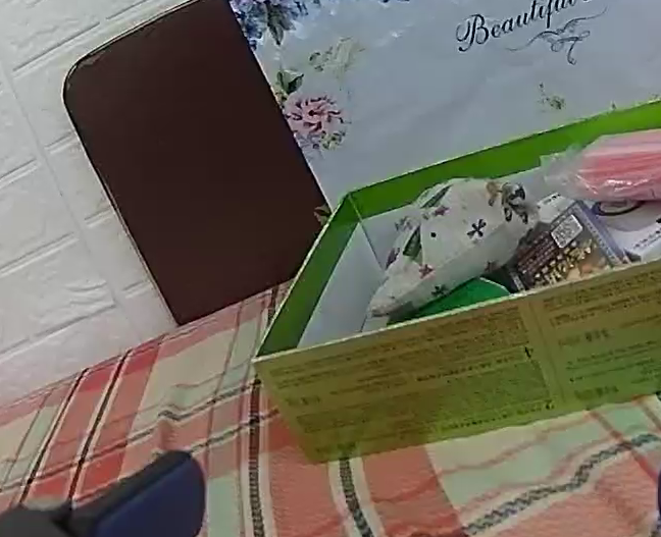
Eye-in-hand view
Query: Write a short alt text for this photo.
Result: An open green box of assorted small items sits on a plaid cloth beside a white brick-patterned wall.
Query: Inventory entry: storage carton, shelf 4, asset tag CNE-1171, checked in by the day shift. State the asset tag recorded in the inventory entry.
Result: CNE-1171
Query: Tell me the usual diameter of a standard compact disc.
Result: A standard compact disc is 120 millimetres in diameter.
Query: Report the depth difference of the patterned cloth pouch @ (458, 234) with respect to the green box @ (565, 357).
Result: 6.6 centimeters
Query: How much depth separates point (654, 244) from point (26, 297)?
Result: 32.4 centimeters
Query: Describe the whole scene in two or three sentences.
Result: An open box with green sides rests on a red, cream and pale green plaid cloth, holding a patterned fabric item, a dark printed packet and something pink in clear plastic. Behind it are a dark brown panel and a pale floral sheet with the word "Beautiful" on it, next to a white brick-patterned wall. Part of a dark gripper shows at the lower left.
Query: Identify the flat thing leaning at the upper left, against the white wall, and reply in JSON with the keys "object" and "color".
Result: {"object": "flat panel with rounded corners", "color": "dark brown"}
